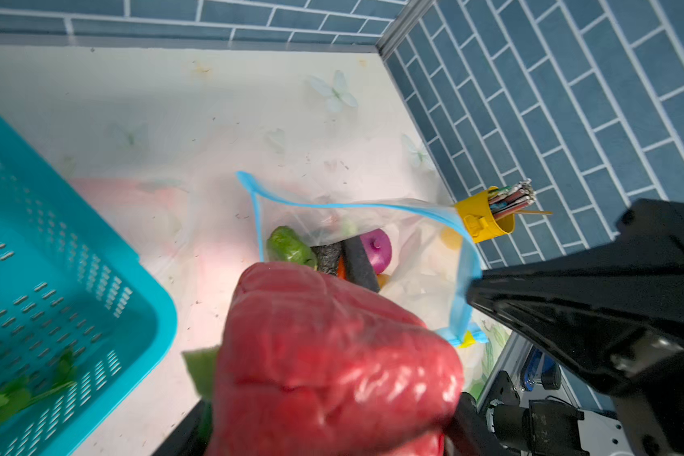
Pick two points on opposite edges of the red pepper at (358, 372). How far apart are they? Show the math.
Physical span ~ 6.3 cm
Opposite edges: (218, 356), (463, 384)
Apparent span = sqrt((463 - 218)**2 + (384 - 356)**2) = 247 px
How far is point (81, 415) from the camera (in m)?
0.17
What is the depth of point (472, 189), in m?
0.70
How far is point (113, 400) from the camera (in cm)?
17.4
